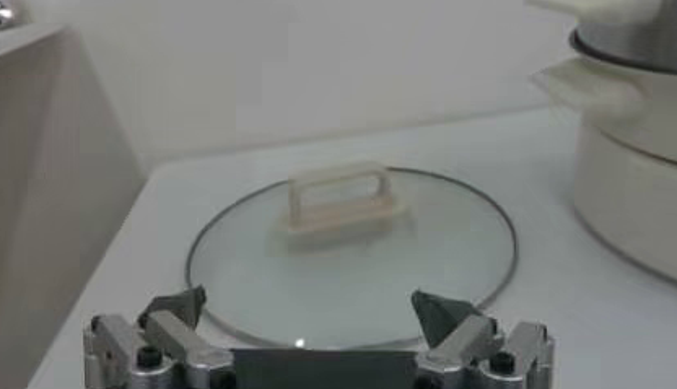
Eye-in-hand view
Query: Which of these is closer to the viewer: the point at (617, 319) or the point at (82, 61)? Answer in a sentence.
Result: Between the point at (617, 319) and the point at (82, 61), the one that comes first in depth is the point at (617, 319).
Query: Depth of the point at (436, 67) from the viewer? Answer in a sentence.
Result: The point at (436, 67) lies at roughly 67.1 cm from the camera.
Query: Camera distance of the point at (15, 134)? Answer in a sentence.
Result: The z-distance from the camera to the point at (15, 134) is 66.5 cm.
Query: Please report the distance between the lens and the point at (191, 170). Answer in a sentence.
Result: In camera coordinates, the point at (191, 170) has a depth of 65.1 cm.
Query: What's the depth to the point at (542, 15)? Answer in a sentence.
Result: Looking through the camera, the point at (542, 15) is about 65.3 cm away.
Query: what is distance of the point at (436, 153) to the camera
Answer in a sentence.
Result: Seen from the camera, the point at (436, 153) lies at a depth of 61.2 cm.
